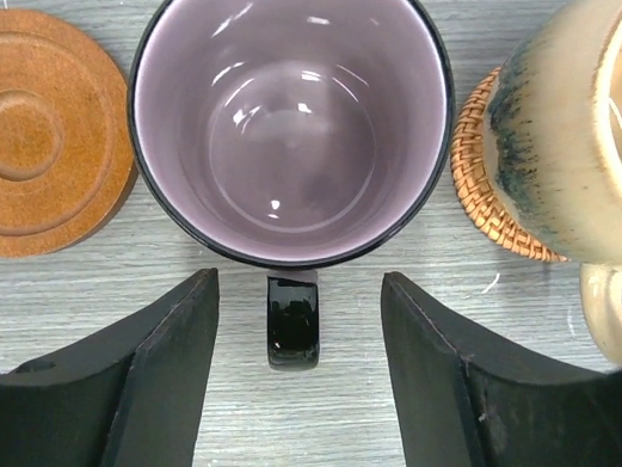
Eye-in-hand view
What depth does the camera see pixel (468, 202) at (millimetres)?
218 mm, roughly.
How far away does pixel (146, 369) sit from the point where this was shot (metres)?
Maybe 0.083 m.
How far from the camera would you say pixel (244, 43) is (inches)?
About 6.3 in from the camera.
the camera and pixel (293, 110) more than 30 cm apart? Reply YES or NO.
NO.
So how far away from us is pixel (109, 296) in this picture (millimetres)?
Depth: 217 mm.
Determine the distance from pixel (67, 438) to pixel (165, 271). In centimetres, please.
roughly 16.5 cm
